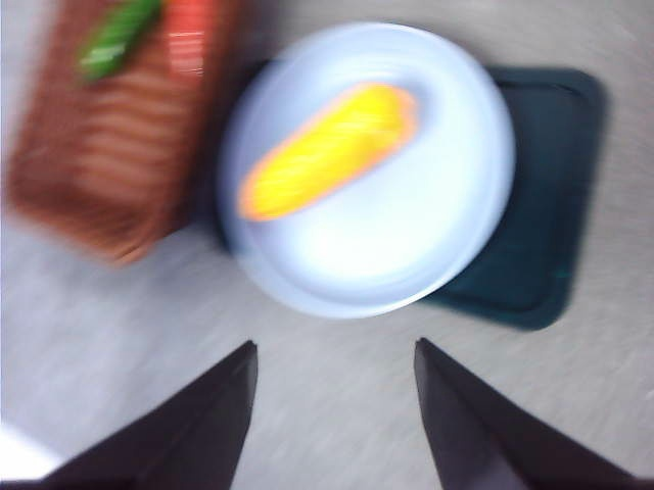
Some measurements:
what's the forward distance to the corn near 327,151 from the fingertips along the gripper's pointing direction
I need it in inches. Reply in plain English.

The along-axis distance from the fingertips to the corn near 327,151 works out to 7.8 inches.

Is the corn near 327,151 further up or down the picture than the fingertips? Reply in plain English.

In the picture, the corn near 327,151 appears further up.

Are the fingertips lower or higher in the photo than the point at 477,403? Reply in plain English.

In the photo, the fingertips appear higher than the point at 477,403.

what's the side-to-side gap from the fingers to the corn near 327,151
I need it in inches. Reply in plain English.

The left-right offset of the corn near 327,151 with respect to the end effector is 0.2 inches left.

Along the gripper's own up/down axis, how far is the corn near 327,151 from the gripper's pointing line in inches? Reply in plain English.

To line the gripper up with the corn near 327,151 in its own frame, it must move 0.8 inches up.

